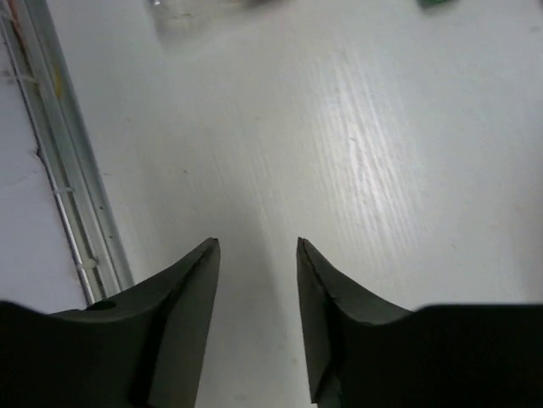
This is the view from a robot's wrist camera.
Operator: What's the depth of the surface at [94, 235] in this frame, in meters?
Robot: Estimated at 0.266 meters.
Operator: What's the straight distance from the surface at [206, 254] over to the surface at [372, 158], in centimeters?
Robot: Estimated: 16.3 centimeters.
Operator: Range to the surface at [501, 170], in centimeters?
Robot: Its depth is about 23.8 centimeters.
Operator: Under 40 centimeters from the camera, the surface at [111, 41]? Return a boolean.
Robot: true
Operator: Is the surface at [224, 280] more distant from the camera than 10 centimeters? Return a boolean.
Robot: true
